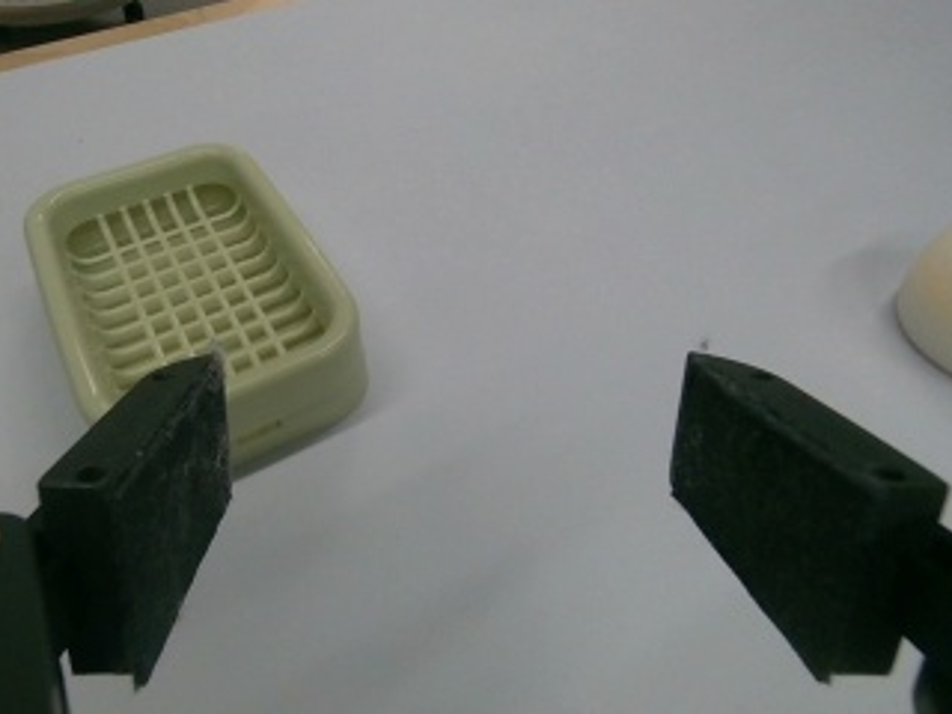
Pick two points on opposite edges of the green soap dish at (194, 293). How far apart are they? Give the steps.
Actual span ≈ 8.3 cm
Edge pixels: (66, 359), (331, 268)
Span in pixels = √((331 − 66)² + (359 − 268)²) = 280 px
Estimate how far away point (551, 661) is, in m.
0.162
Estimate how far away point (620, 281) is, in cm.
24.8
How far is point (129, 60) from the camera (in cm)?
36.2
